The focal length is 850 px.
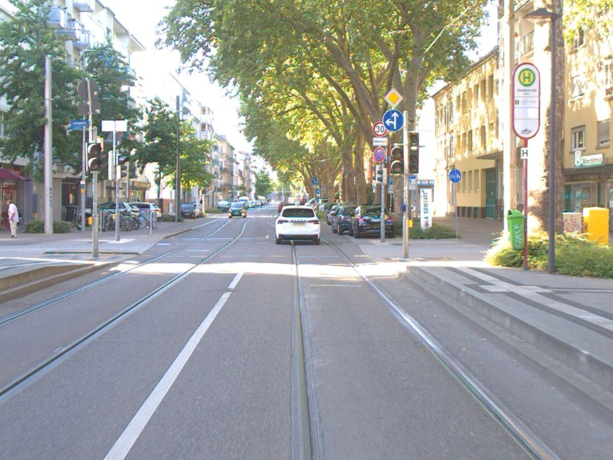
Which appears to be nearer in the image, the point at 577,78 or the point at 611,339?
the point at 611,339

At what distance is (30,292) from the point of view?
14627 mm

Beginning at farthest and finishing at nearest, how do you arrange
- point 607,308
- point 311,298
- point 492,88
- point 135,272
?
point 492,88, point 135,272, point 311,298, point 607,308

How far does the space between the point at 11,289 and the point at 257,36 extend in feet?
80.0

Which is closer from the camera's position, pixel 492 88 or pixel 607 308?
pixel 607 308

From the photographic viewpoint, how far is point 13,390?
7.23m

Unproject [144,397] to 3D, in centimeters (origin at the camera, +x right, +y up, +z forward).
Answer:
(-127, -125, 672)

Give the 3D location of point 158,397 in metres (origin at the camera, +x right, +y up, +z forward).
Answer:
(-1.19, -1.27, 6.90)

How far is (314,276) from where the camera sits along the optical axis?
60.4 feet

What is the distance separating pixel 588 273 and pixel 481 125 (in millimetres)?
57520

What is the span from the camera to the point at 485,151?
227ft

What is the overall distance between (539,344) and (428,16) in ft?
91.3

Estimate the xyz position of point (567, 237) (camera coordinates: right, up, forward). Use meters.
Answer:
(5.46, -0.15, 17.82)

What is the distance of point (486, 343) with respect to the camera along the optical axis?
950 centimetres

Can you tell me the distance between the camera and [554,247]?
16925 millimetres

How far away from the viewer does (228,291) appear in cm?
1506

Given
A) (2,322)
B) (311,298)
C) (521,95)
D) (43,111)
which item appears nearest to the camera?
(2,322)

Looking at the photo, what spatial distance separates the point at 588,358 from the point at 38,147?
4013 centimetres

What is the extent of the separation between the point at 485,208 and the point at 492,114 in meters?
8.34

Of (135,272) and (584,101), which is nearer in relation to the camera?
(135,272)

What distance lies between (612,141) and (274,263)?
2674 centimetres

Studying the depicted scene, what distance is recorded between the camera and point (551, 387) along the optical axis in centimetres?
718

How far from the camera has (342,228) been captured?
1709 inches
